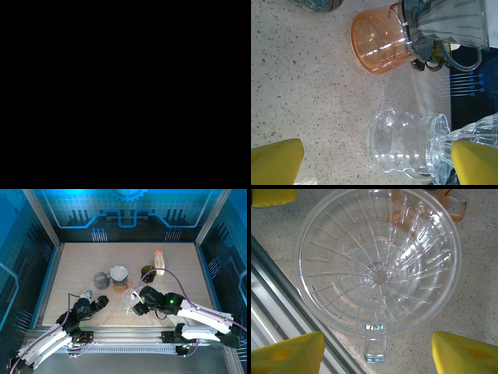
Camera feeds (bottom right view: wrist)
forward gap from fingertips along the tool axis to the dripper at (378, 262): 3in
